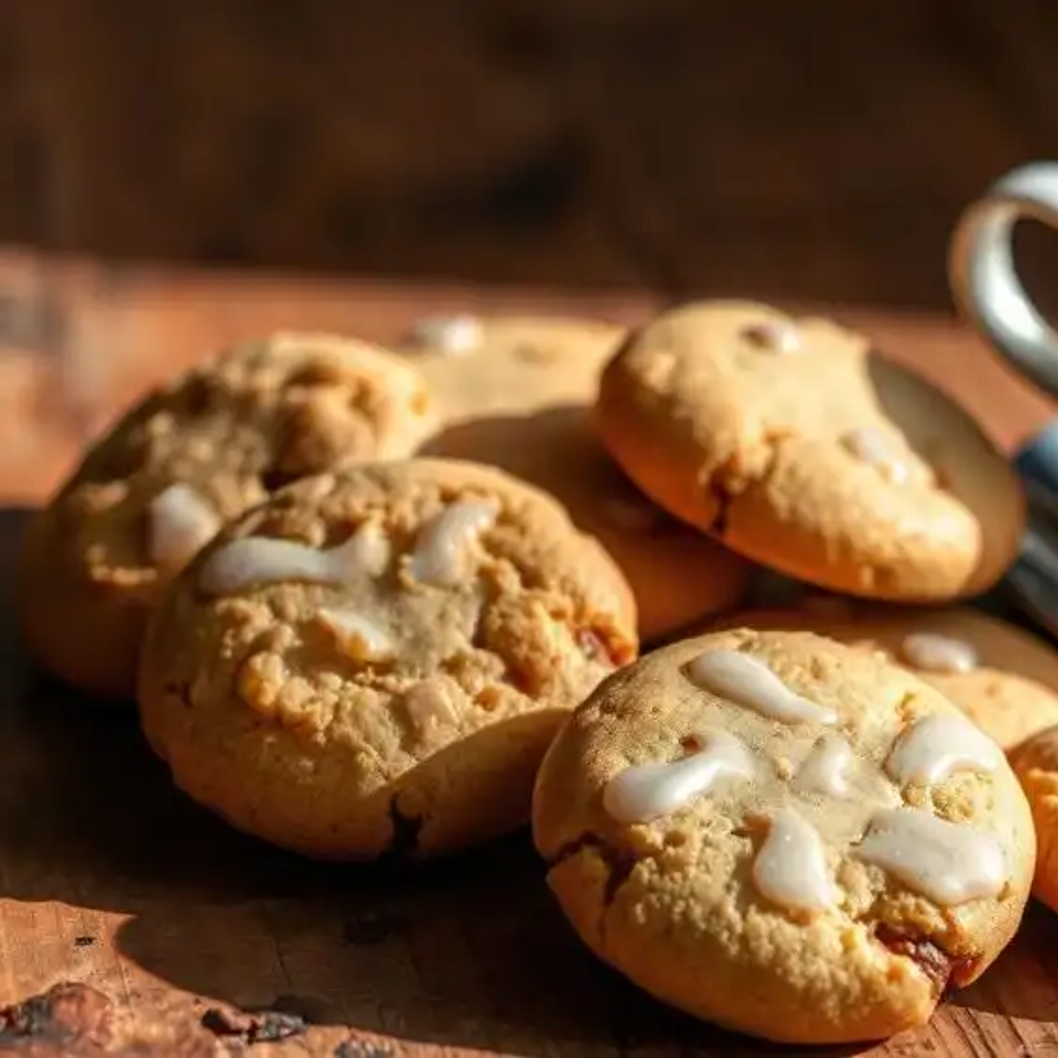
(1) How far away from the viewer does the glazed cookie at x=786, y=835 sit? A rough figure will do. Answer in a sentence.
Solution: It's about 49 cm away.
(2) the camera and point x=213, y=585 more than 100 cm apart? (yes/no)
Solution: no
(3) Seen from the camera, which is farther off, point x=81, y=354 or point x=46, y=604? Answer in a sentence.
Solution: Point x=81, y=354 lies farther out.
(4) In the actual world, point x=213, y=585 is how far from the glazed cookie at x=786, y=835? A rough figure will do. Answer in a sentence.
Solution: It comes to 10 cm.
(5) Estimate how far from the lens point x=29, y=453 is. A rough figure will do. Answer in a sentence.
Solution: It's 64 cm away.
